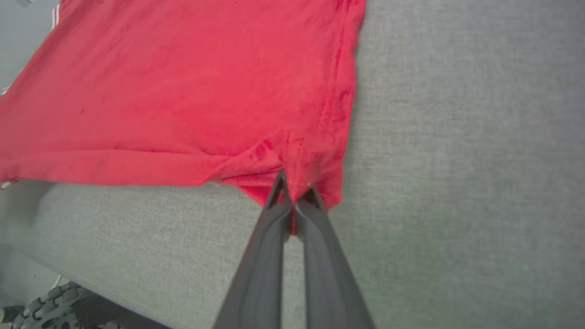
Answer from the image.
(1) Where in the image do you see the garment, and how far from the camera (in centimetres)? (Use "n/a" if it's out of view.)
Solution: (183, 82), 18.2 centimeters
